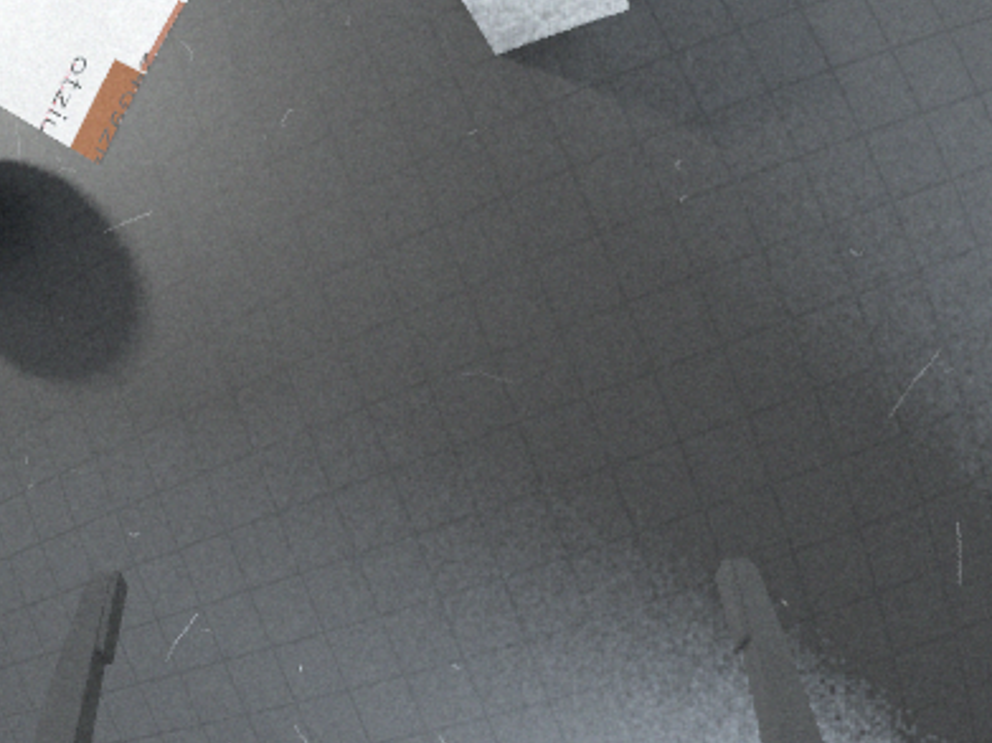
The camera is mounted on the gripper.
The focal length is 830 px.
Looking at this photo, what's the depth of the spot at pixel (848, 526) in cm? 21.6 cm.
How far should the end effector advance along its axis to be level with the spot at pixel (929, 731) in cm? 0.6 cm.
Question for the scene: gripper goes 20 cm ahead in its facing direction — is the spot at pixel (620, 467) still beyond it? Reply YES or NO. NO.
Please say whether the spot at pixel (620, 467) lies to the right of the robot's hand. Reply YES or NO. YES.
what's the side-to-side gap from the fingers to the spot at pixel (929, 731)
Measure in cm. 15.6 cm right.
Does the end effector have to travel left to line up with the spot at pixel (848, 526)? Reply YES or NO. NO.
